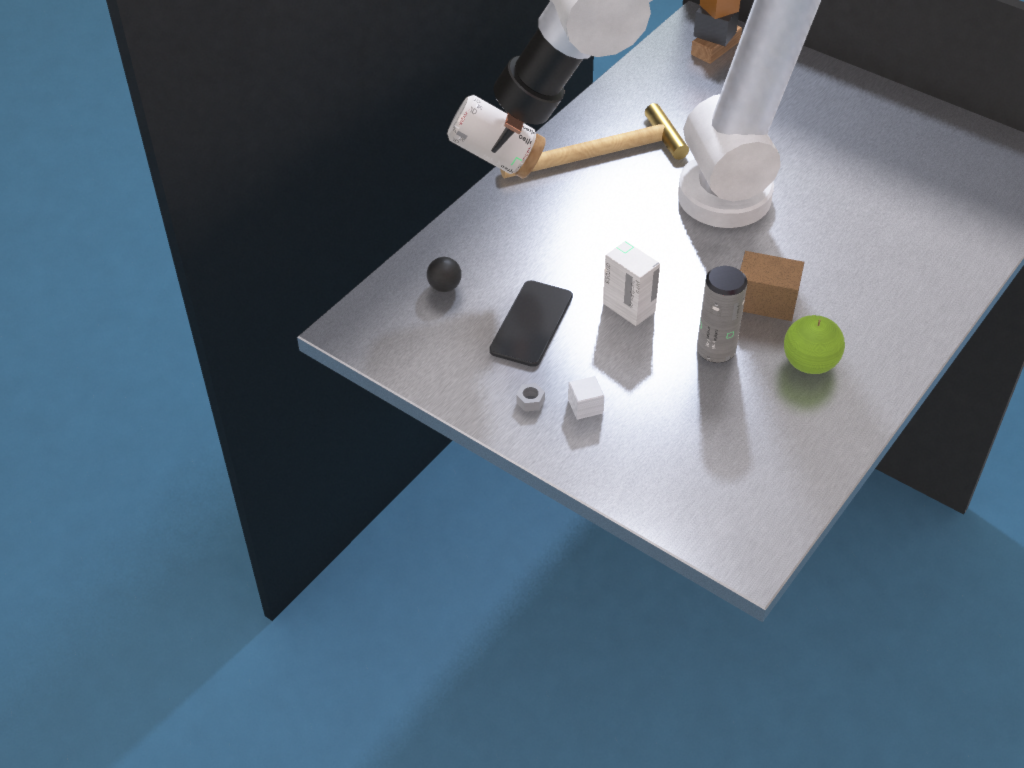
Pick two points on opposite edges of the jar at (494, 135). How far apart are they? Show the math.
True size ≈ 12.3 cm
Edges: (456, 114), (537, 160)
Size in pixels = √((537 - 456)² + (160 - 114)²) = 93 px
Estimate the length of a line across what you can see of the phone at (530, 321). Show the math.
True size ≈ 7.1 cm
Edges: (509, 311), (554, 334)
Size in pixels = √((554 - 509)² + (334 - 311)²) = 51 px
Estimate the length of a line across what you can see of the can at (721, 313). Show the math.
True size ≈ 5.1 cm
Edges: (701, 311), (741, 316)
Size in pixels = √((741 - 701)² + (316 - 311)²) = 40 px
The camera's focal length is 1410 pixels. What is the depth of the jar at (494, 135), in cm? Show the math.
Depth = focal length · true size / size in pixels = 1410 · 12.3 / 93 = 186.5 cm
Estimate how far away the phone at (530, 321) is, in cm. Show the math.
Depth = focal length · true size / size in pixels = 1410 · 7.1 / 51 = 196.3 cm
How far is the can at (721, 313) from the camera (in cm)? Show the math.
Depth = focal length · true size / size in pixels = 1410 · 5.1 / 40 = 179.8 cm
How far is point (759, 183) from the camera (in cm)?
199.7
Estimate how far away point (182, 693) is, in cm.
254.9
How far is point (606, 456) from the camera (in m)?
1.760
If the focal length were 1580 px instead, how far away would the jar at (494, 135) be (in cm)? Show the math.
Depth = focal length · true size / size in pixels = 1580 · 12.3 / 93 = 209.0 cm
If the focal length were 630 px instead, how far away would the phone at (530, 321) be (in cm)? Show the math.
Depth = focal length · true size / size in pixels = 630 · 7.1 / 51 = 87.7 cm
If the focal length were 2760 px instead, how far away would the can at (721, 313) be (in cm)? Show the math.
Depth = focal length · true size / size in pixels = 2760 · 5.1 / 40 = 351.9 cm
